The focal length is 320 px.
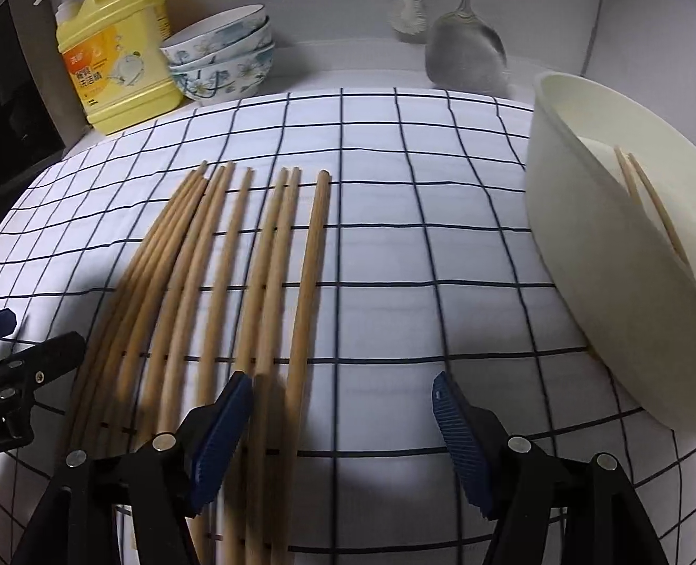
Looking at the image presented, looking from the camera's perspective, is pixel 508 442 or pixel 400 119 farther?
pixel 400 119

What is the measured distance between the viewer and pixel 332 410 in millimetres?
120

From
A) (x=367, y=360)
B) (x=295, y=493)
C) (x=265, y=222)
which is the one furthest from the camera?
(x=265, y=222)

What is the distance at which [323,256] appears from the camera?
6.50 inches

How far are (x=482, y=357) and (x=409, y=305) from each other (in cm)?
4.1

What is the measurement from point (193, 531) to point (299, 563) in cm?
4.3

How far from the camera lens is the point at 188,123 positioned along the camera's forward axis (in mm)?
253

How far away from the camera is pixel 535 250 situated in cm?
16.6

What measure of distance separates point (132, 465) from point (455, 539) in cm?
11.1

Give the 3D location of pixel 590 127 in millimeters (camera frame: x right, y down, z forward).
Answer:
(218, -144, 205)

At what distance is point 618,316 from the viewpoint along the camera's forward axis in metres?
0.100

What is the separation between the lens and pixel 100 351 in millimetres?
131

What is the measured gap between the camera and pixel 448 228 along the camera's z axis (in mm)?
175

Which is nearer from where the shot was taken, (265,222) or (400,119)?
(265,222)

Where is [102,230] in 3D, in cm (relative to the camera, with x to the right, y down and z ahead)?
(-18.3, -4.2, 18.9)

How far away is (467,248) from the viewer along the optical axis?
0.547ft

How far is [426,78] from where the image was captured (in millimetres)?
328

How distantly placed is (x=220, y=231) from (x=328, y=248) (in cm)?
6.6

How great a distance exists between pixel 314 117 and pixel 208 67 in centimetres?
12.2

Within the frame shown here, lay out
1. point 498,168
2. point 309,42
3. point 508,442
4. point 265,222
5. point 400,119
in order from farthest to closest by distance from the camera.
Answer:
point 309,42, point 400,119, point 498,168, point 265,222, point 508,442

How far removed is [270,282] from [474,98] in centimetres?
24.9

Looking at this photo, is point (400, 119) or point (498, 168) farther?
point (400, 119)

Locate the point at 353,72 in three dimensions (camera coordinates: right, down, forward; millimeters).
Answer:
(8, -260, 339)
